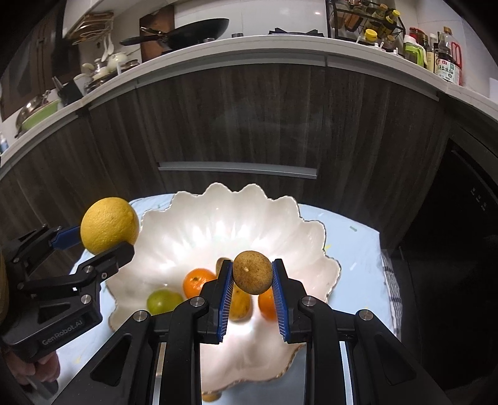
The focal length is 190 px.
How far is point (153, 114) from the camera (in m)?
0.52
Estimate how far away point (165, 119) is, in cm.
52.4
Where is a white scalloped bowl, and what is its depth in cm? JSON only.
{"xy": [222, 222], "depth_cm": 30.5}
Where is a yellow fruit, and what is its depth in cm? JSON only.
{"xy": [109, 222], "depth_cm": 11.8}
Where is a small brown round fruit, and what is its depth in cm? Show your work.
Position in the image: (253, 273)
Opposite edges: (252, 250), (252, 294)
Size in pixels = 294 - 250 = 44 px
Physical size ≈ 2.6 cm
Distance from the camera = focal length * physical size / size in pixels = 190 * 2.6 / 44 = 11.2 cm
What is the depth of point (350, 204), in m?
0.59
